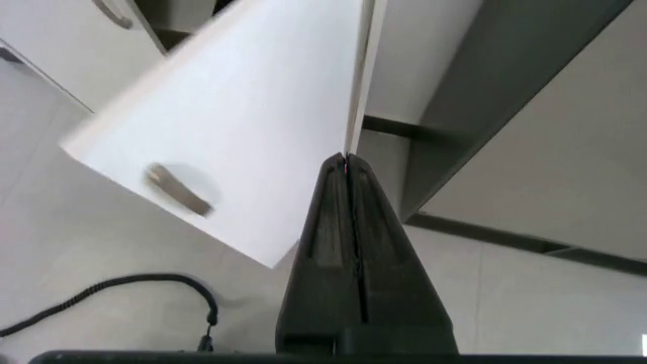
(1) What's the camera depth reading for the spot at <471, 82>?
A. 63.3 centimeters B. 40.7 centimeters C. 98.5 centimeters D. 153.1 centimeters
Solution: A
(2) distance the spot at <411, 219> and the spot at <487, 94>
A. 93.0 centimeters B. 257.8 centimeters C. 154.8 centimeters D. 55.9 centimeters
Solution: D
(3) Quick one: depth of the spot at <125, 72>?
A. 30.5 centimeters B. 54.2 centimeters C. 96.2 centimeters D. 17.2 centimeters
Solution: B
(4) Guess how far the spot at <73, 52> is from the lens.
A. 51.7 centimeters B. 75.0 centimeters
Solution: A
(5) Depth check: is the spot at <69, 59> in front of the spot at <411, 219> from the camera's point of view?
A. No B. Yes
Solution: B
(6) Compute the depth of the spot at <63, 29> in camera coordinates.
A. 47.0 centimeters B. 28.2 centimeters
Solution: A
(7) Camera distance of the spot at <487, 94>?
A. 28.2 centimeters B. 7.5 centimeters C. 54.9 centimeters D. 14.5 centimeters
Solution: C
